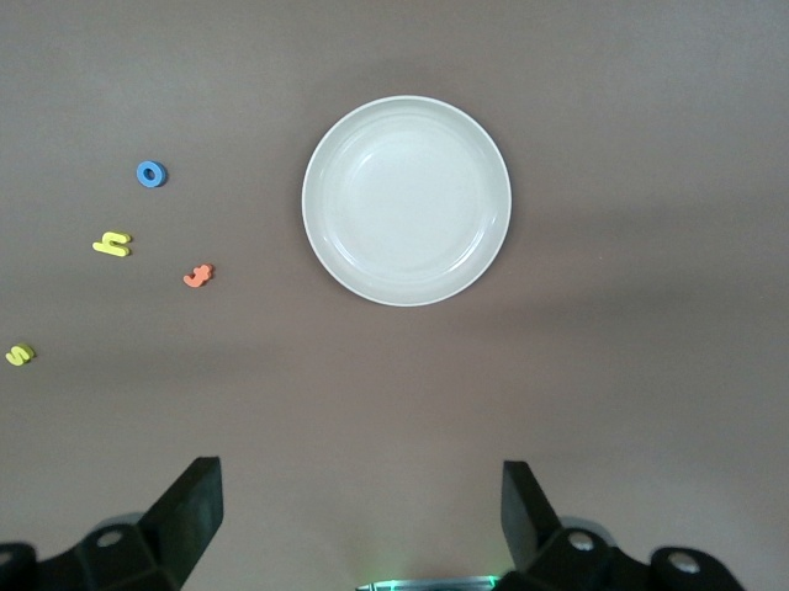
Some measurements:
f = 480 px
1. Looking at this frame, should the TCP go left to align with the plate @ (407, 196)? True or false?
false
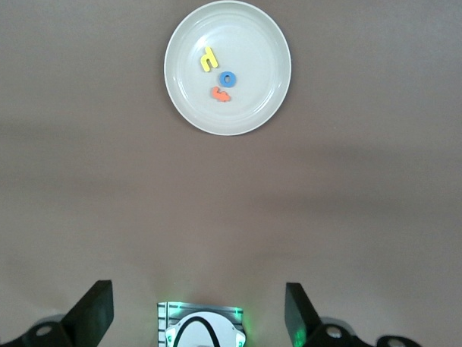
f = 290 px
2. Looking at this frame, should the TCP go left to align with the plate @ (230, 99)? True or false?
false
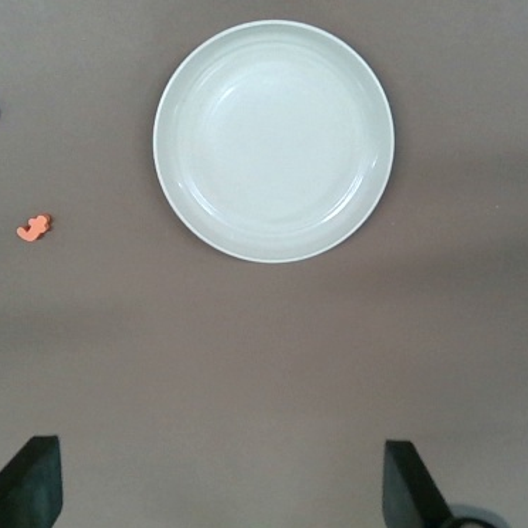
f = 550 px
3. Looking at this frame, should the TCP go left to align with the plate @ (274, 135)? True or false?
false
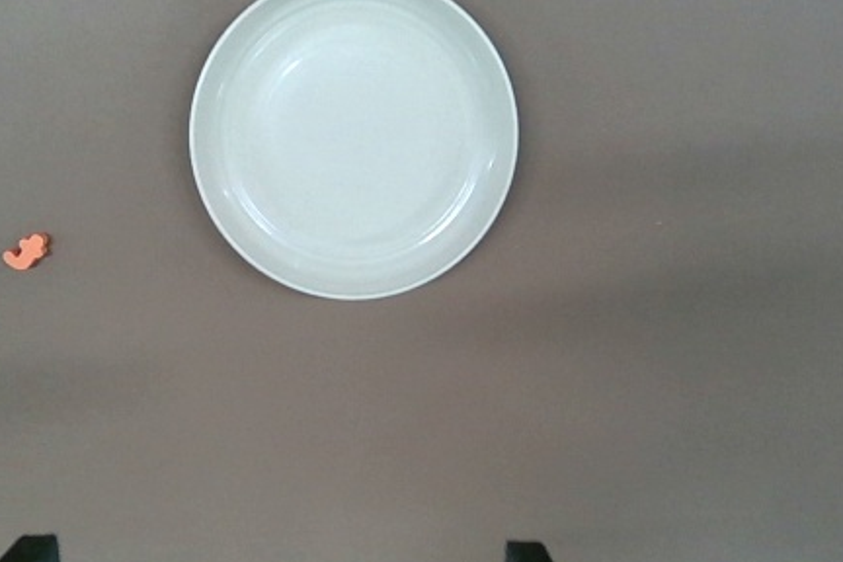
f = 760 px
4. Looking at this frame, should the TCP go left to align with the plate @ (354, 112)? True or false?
false
